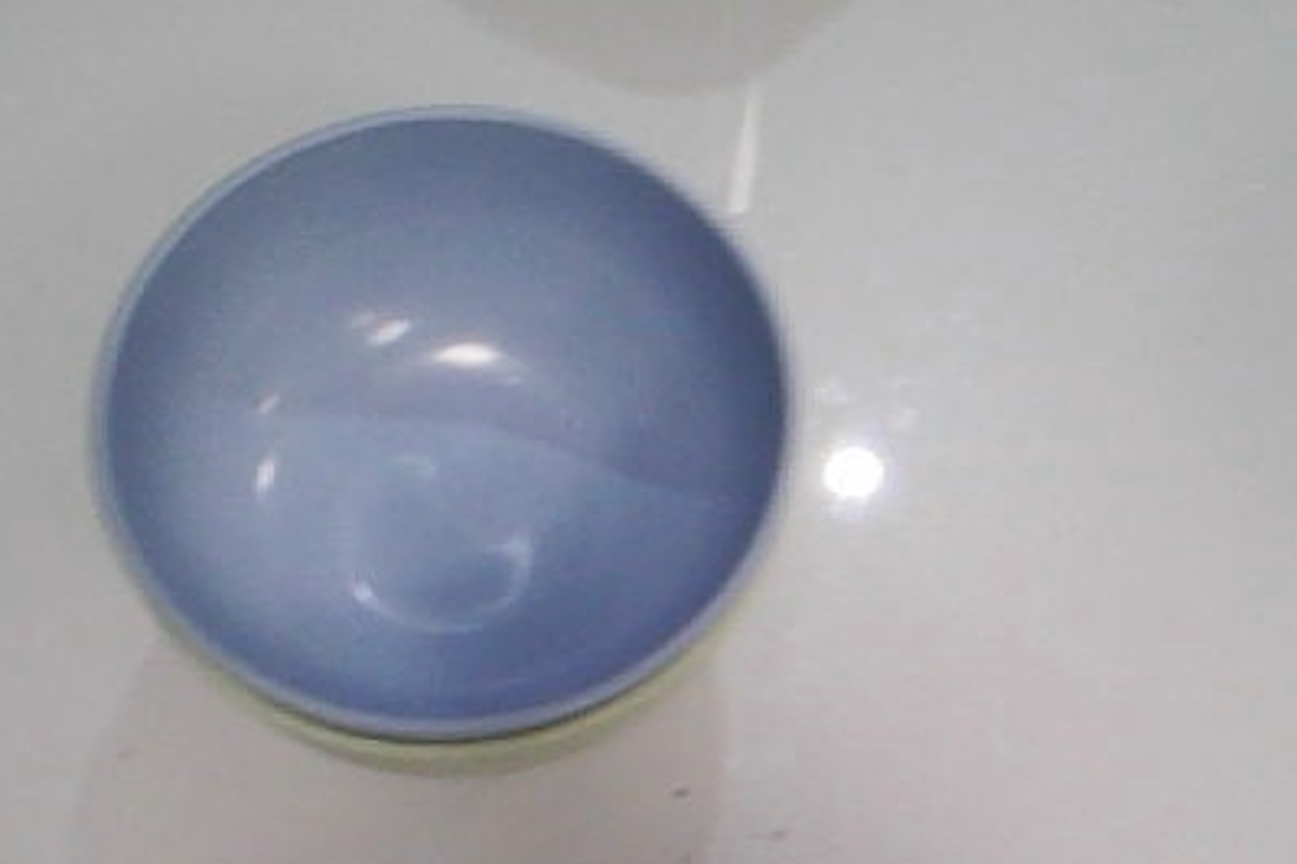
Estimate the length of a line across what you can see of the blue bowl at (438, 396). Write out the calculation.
True span ~ 13.2 cm
Edge pixels: (96, 425), (783, 425)
Span in the image = 783 - 96 = 687 px
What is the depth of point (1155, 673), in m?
0.37
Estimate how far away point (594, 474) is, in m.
0.36
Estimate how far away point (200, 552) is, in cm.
32.4
